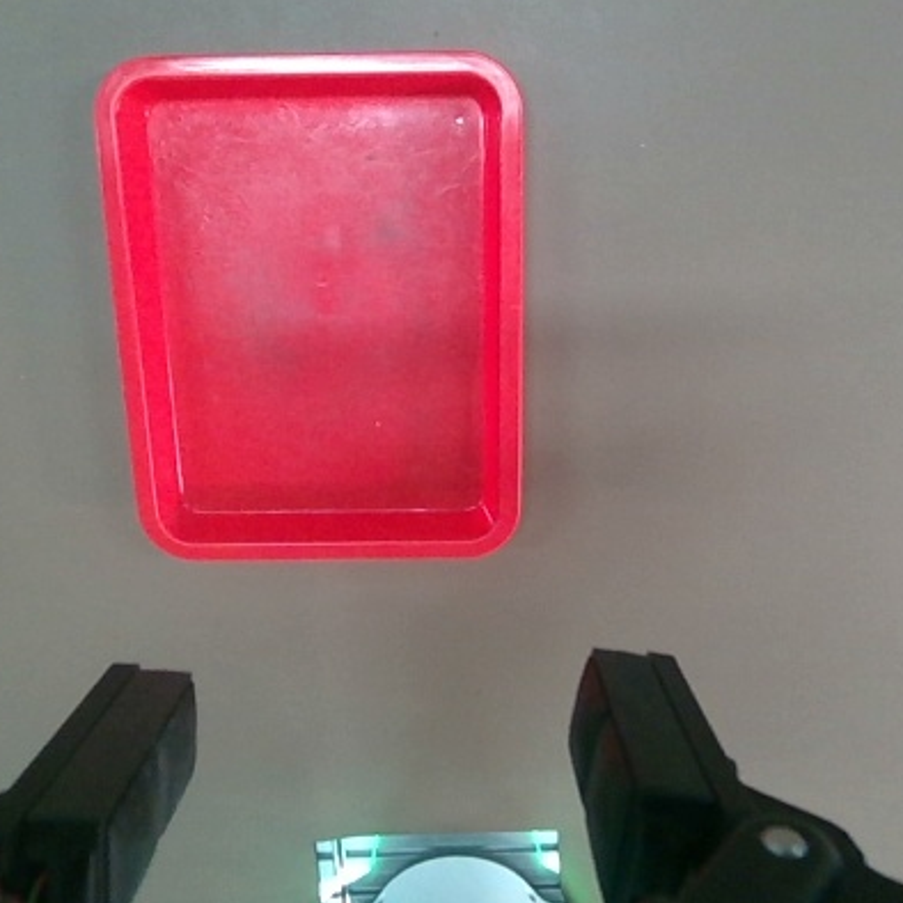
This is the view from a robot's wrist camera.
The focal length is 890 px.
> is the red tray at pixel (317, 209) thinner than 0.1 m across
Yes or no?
no
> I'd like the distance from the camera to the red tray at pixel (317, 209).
23.0 in
